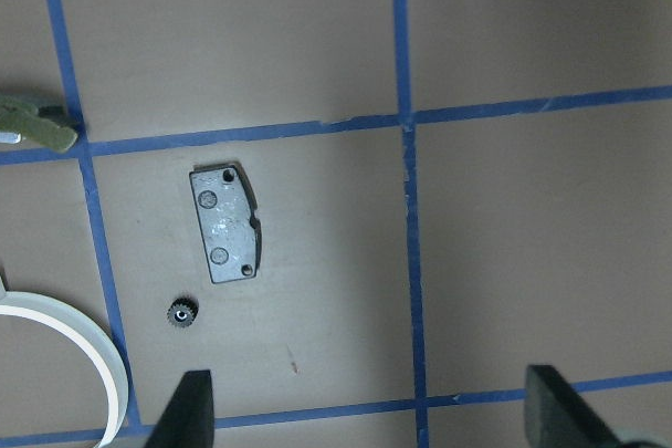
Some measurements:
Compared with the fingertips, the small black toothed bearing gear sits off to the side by 12.8 cm to the left.
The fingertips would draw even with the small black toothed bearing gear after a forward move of 23.7 cm.
